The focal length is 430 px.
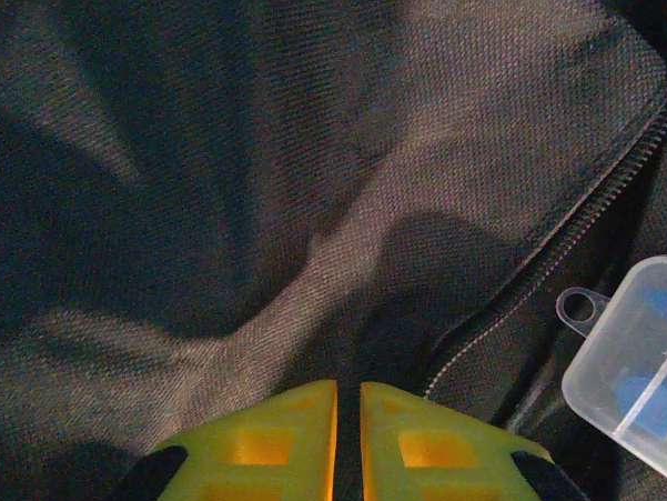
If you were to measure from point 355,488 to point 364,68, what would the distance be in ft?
0.309

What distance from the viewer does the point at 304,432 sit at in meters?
0.069

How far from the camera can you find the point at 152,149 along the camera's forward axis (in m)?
0.080

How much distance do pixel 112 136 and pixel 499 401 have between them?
9.9cm

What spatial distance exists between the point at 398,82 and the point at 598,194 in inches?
1.83

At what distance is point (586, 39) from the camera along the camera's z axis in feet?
0.266

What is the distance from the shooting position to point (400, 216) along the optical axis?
0.089 meters

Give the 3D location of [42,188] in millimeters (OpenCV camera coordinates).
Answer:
(-55, -12, 82)

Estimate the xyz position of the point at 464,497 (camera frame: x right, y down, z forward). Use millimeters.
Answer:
(18, 34, 58)

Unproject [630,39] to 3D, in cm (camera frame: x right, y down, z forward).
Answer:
(5.7, -4.0, 8.0)

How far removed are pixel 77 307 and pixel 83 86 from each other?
40mm

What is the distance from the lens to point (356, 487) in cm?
10.3

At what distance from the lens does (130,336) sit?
83 millimetres

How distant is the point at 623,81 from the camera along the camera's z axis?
0.265 ft

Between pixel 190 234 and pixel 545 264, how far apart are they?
7.2cm

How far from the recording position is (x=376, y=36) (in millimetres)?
82

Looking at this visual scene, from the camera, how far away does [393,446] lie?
0.066 m

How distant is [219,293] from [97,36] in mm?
51
